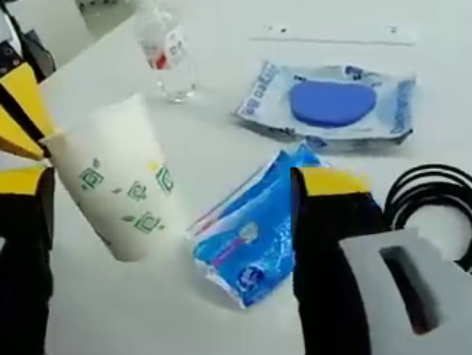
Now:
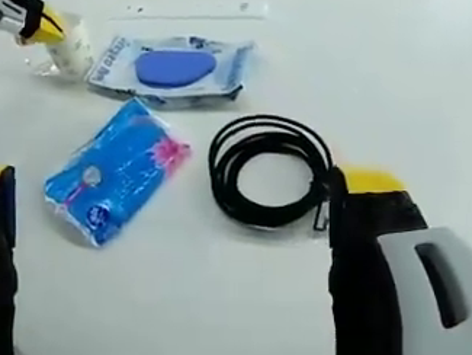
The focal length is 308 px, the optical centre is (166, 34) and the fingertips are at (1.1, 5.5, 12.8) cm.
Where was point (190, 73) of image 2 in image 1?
[352, 110]
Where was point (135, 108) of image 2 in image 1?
[306, 155]
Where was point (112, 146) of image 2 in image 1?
[275, 199]
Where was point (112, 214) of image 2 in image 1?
[267, 276]
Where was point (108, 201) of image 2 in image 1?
[263, 261]
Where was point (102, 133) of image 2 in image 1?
[260, 181]
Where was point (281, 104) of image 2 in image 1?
[444, 148]
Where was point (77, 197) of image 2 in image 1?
[229, 255]
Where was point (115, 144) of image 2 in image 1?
[278, 197]
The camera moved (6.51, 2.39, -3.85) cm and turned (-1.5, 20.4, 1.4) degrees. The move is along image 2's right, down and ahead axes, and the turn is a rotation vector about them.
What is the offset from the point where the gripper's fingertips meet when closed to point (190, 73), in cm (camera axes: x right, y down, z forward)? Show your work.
In image 1: (352, 110)
Lens distortion: too large to triangulate
Estimated depth ≈ 39.0 cm
Right of the camera = (x - centre x) × depth / focal length = (190 - 166) × 39.0 / 308 = 3.0 cm
Down from the camera = (y - centre y) × depth / focal length = (73 - 34) × 39.0 / 308 = 4.9 cm
From the fingertips = (right, down, depth) - fingertips = (3.0, 4.9, 39.0) - (1.1, 5.5, 12.8) = (1.9, -0.6, 26.2) cm
Between the fingers? no
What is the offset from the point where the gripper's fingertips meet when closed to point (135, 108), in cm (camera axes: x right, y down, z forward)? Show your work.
In image 1: (306, 155)
Lens distortion: too large to triangulate
Estimated depth ≈ 30.0 cm
Right of the camera = (x - centre x) × depth / focal length = (135 - 166) × 30.0 / 308 = -3.0 cm
Down from the camera = (y - centre y) × depth / focal length = (108 - 34) × 30.0 / 308 = 7.2 cm
From the fingertips = (right, down, depth) - fingertips = (-3.0, 7.2, 30.0) - (1.1, 5.5, 12.8) = (-4.1, 1.7, 17.2) cm
Between the fingers? no
